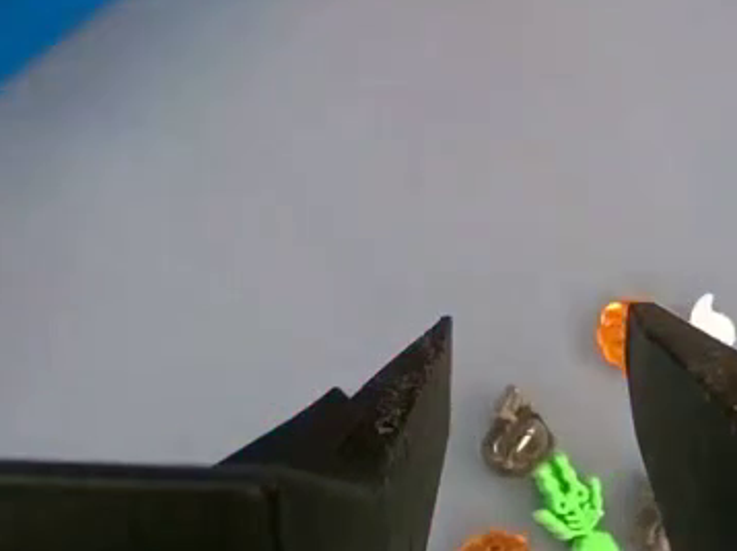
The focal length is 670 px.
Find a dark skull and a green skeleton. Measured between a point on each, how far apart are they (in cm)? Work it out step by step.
Dark skull: pixel (515, 436), depth ≈ 18.6 cm
Green skeleton: pixel (575, 512), depth ≈ 18.9 cm
Offset across the image ≈ 2.8 cm
Depth offset = 18.9 - 18.6 = 0.3 cm
Distance = sqrt(offset across the image^2 + depth offset^2) = sqrt(2.8^2 + 0.3^2) = 2.8 cm
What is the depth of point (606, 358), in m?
0.22
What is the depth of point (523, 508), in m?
0.20
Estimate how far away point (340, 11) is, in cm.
23.7
